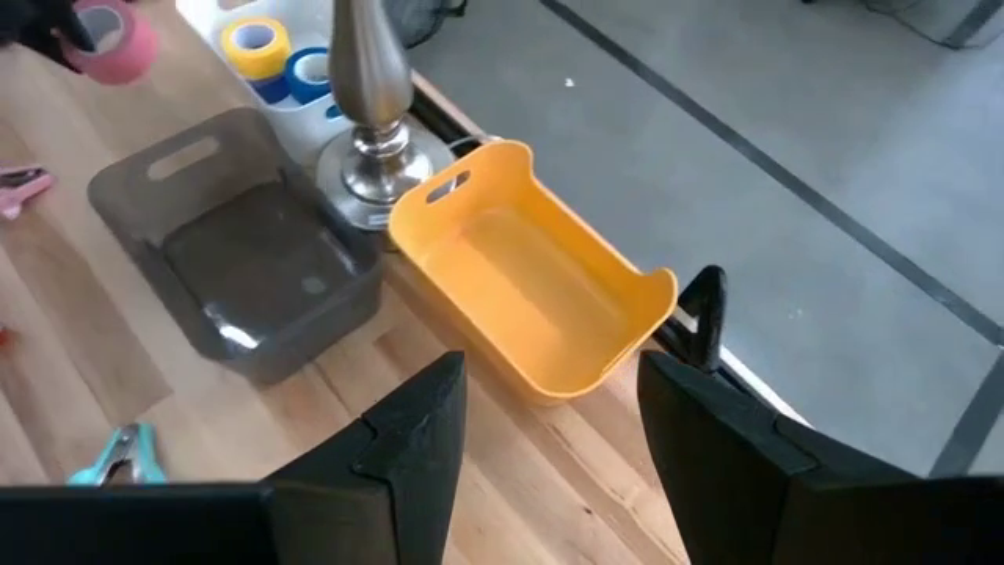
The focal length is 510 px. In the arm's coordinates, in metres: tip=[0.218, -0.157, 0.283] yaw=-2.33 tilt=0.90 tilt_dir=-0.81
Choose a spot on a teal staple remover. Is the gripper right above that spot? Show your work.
Teal staple remover: pixel (130, 454)
Where the gripper would land: (500, 519)
Offset right in the image ~ -0.257 m
Offset up in the image ~ 0.034 m
Image right, in the arm's axes = (cos(yaw), sin(yaw)) = (cos(-2.33), sin(-2.33)) = (-0.688, -0.725)
Image up, in the arm's axes = (-sin(yaw), cos(yaw)) = (0.725, -0.688)
Move = offset right * image right + offset up * image up = -0.257 * (-0.688, -0.725) + 0.034 * (0.725, -0.688) = (0.201, 0.163) m
Goal = tip + move = (0.218, -0.157) + (0.201, 0.163) = (0.419, 0.006) m
Length of the move = sqrt(0.201**2 + 0.163**2) = 0.259 m
Lined up (within 0.02 m)? 0.259 >= 0.02, so no
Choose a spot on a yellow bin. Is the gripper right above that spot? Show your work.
Yellow bin: pixel (559, 308)
Where the gripper would land: (500, 519)
Offset right in the image ~ 0.048 m
Offset up in the image ~ 0.169 m
Image right, in the arm's axes = (cos(yaw), sin(yaw)) = (cos(-2.33), sin(-2.33)) = (-0.688, -0.725)
Image up, in the arm's axes = (-sin(yaw), cos(yaw)) = (0.725, -0.688)
Move = offset right * image right + offset up * image up = 0.048 * (-0.688, -0.725) + 0.169 * (0.725, -0.688) = (0.090, -0.151) m
Goal = tip + move = (0.218, -0.157) + (0.090, -0.151) = (0.308, -0.308) m
Length of the move = sqrt(0.090**2 + (-0.151)**2) = 0.176 m
Lined up (within 0.02 m)? 0.176 >= 0.02, so no
